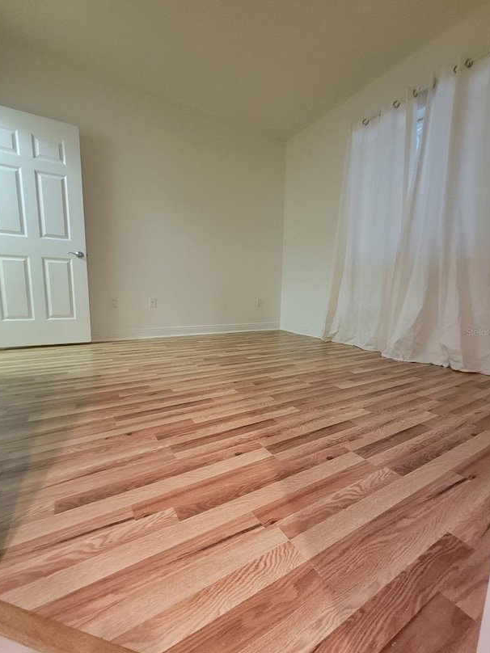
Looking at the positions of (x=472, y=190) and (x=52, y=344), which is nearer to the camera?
(x=472, y=190)

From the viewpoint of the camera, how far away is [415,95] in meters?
2.32

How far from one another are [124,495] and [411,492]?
0.86 metres

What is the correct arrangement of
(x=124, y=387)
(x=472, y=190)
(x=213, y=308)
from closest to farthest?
1. (x=124, y=387)
2. (x=472, y=190)
3. (x=213, y=308)

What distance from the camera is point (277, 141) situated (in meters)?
3.74

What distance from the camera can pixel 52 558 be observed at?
2.03ft

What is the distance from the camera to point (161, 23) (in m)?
2.13

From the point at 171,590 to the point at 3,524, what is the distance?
501 millimetres

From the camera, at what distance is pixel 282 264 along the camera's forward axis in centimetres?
400

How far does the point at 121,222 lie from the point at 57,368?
1717mm

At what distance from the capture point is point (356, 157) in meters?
2.81

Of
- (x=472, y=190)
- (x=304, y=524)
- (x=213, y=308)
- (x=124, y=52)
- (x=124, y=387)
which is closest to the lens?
(x=304, y=524)

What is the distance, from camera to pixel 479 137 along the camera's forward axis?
1962mm

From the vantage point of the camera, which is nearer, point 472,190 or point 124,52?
point 472,190

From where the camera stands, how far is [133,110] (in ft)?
9.64

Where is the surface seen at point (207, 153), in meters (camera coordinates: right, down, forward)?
(-0.44, -2.05, 3.34)

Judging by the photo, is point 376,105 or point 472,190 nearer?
point 472,190

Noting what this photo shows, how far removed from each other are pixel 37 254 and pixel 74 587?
9.07 ft

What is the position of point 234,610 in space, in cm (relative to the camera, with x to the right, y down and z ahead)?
(-2, 53, 51)

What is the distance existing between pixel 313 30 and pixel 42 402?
3.14 metres

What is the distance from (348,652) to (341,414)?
0.94 m

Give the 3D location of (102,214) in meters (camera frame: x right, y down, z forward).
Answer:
(-1.47, -1.15, 2.91)

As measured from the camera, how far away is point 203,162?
333 centimetres
